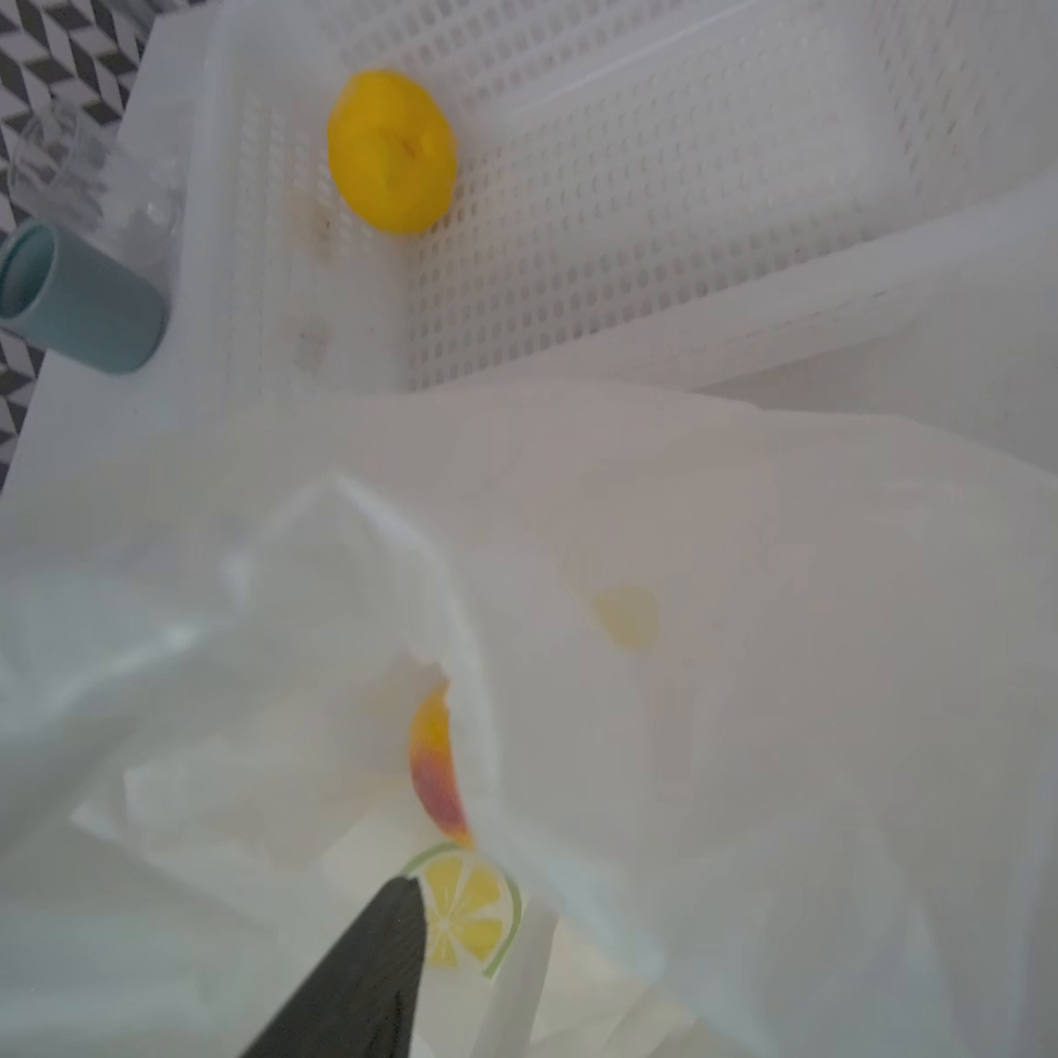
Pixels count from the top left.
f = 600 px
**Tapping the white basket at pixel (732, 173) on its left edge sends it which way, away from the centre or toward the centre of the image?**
Away from the centre

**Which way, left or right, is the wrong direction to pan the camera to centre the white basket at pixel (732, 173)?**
Left

